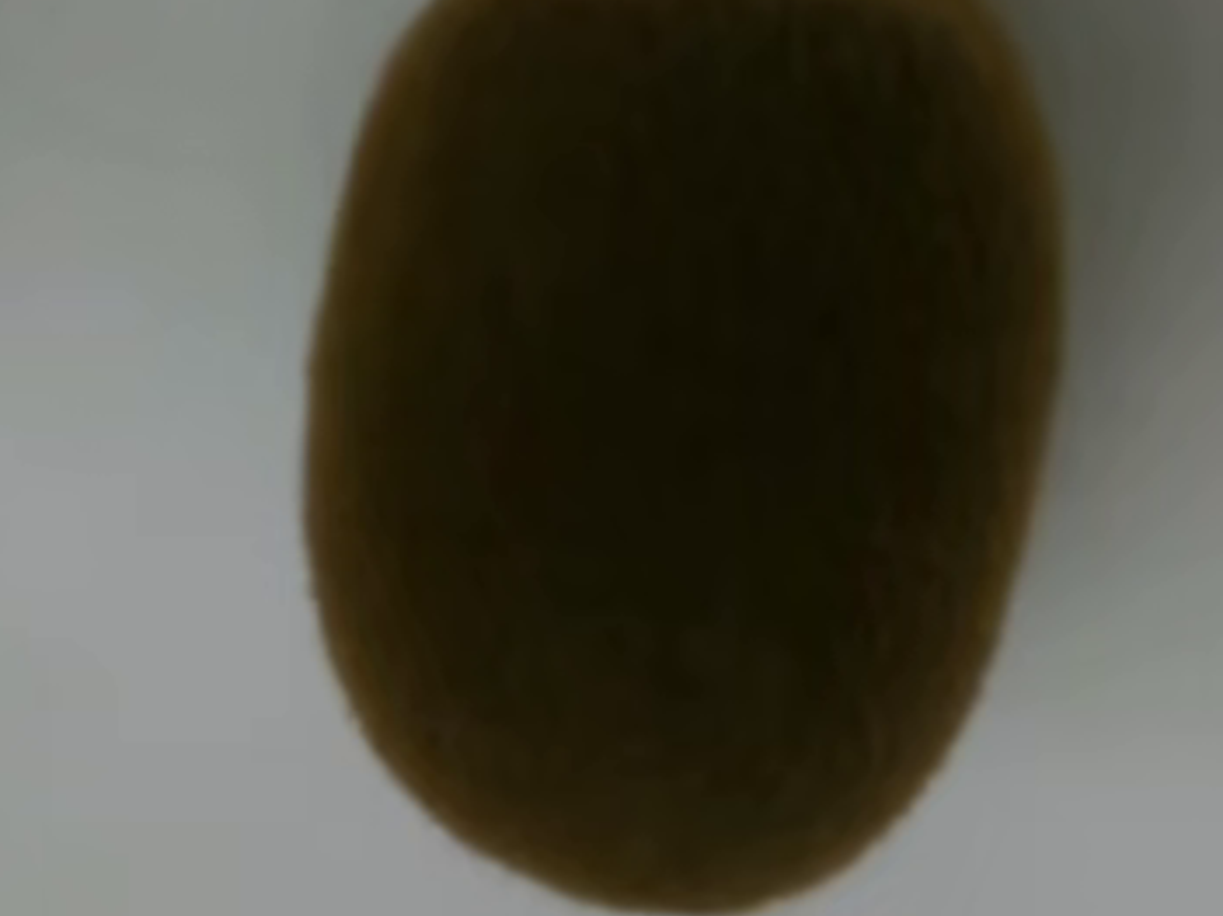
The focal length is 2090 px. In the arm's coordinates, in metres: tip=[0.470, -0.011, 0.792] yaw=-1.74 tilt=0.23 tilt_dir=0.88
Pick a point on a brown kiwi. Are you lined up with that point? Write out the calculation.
Brown kiwi: pixel (677, 398)
Spot straight below the gripper: (710, 590)
Offset right in the image ≈ -0.002 m
Offset up in the image ≈ 0.013 m
Image right, in the arm's axes = (cos(yaw), sin(yaw)) = (cos(-1.74), sin(-1.74)) = (-0.168, -0.986)
Image up, in the arm's axes = (-sin(yaw), cos(yaw)) = (0.986, -0.168)
Move = offset right * image right + offset up * image up = -0.002 * (-0.168, -0.986) + 0.013 * (0.986, -0.168) = (0.013, 0.000) m
New position = tip + move = (0.470, -0.011) + (0.013, 0.000) = (0.483, -0.011) m
Length of the move = sqrt(0.013^2 + 0.000^2) = 0.013 m
Lined up (within 0.02 m)? 0.013 < 0.02, so yes
